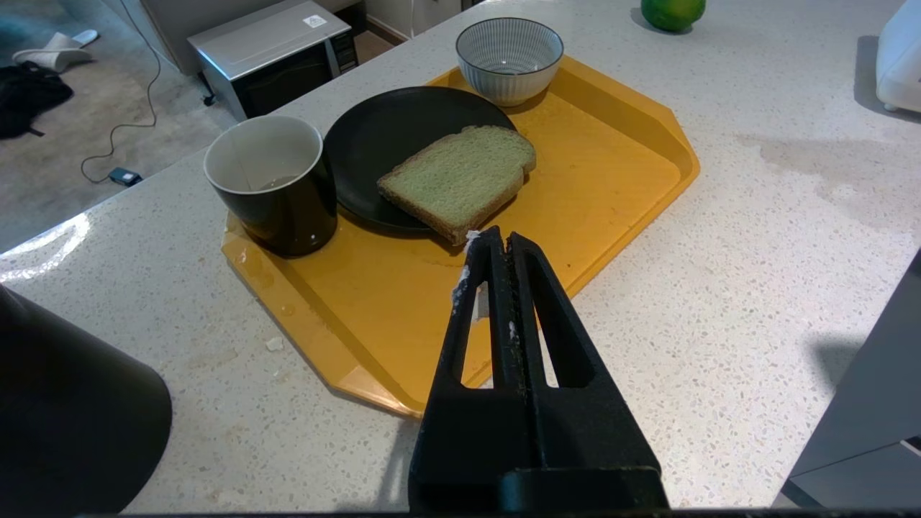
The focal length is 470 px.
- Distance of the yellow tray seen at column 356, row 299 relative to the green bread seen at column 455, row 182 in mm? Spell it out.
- one hundred thirty-nine millimetres
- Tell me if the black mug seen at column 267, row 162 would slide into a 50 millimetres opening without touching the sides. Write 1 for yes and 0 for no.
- 0
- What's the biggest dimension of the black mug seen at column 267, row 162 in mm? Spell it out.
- one hundred twenty-one millimetres
